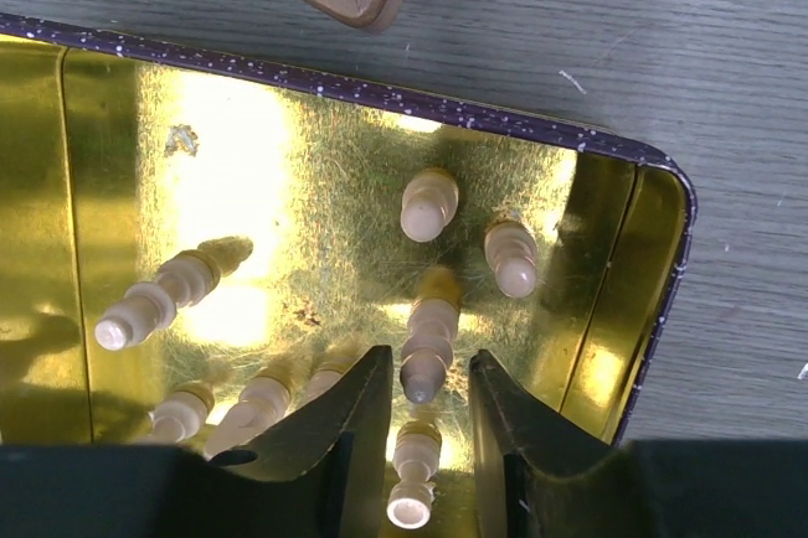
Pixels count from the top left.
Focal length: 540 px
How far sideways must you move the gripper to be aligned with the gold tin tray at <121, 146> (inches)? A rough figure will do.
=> Left: 4 in
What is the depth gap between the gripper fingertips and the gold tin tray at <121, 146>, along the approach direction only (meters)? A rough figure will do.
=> 0.06 m
